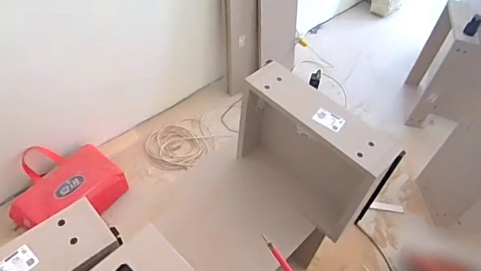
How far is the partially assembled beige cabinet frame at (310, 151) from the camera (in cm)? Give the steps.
Opposite edges: (244, 79), (386, 175)
Actual span ≈ 41.3 cm
Span in pixels = √((386 − 244)² + (175 − 79)²) = 171 px
Focal length ≈ 390 px
Depth = focal length × actual span ÷ span in pixels = 390 × 41.3 ÷ 171 = 94.2 cm
